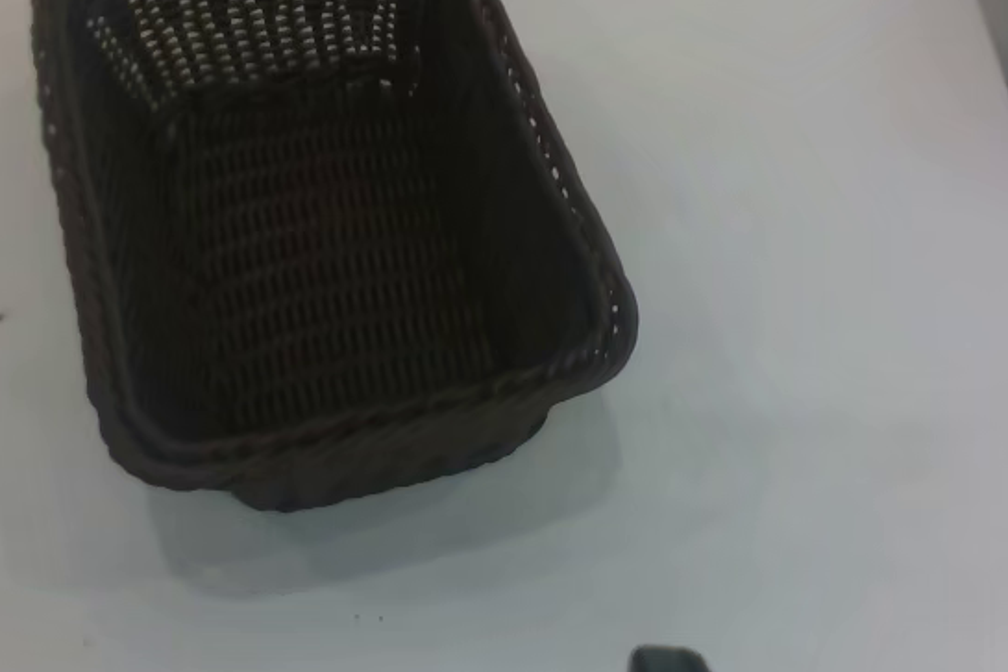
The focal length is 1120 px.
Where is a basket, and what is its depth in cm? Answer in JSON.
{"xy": [311, 254], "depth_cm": 53.2}
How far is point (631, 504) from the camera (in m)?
0.474
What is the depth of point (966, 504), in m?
0.477
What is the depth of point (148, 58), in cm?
54.6
